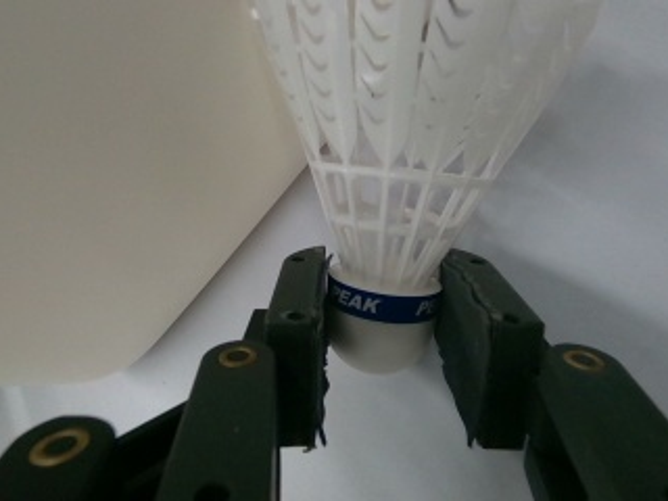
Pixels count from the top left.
The depth of the point at (243,211) is one hundred twenty-eight millimetres.
The depth of the point at (74,253) is one hundred two millimetres.
The depth of the point at (358,422) is one hundred eighteen millimetres.
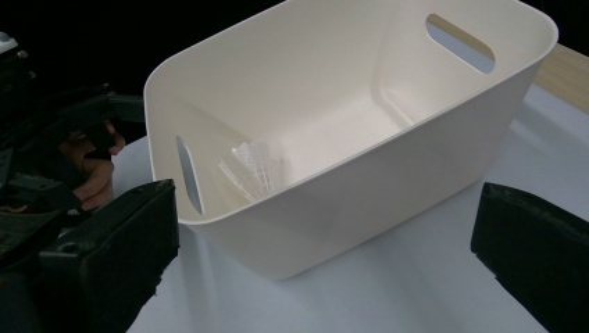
The depth of the point at (71,200) is two hundred two millimetres.
The depth of the white feathered shuttlecock at (252,168) is three hundred thirteen millimetres.
The depth of the point at (97,111) is two hundred sixty-seven millimetres.
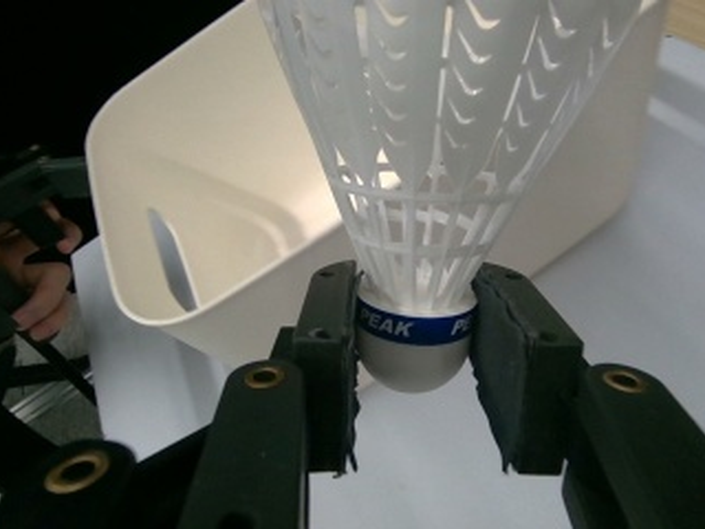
The depth of the white plastic shuttlecock at (430,166) is fifty-nine millimetres.
The depth of the point at (503,501) is two hundred thirty-three millimetres.
The depth of the point at (388,214) is sixty-five millimetres.
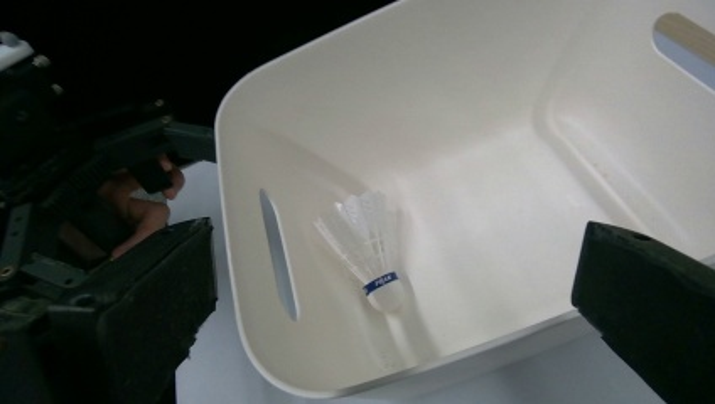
The depth of the shuttlecock at (368,251) is two hundred sixty-three millimetres.
The depth of the point at (574,69) is two hundred seventy-three millimetres.
The depth of the point at (533,256) is two hundred sixty millimetres.
